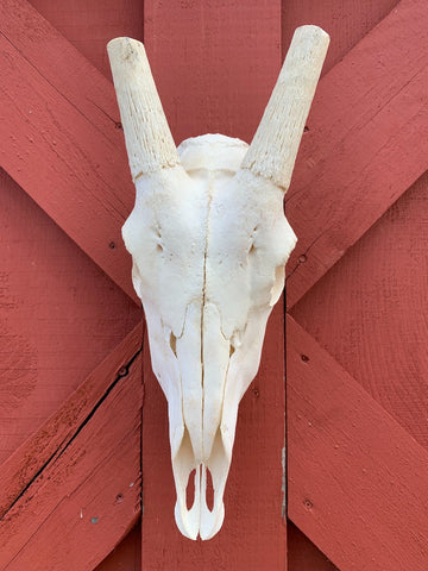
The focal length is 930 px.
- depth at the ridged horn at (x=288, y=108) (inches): 35.6
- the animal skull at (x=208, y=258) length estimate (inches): 19.7
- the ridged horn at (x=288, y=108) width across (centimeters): 3.9
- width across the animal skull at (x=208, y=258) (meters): 0.152
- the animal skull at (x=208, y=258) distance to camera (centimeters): 88.6
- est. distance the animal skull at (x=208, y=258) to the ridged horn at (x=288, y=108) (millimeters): 166
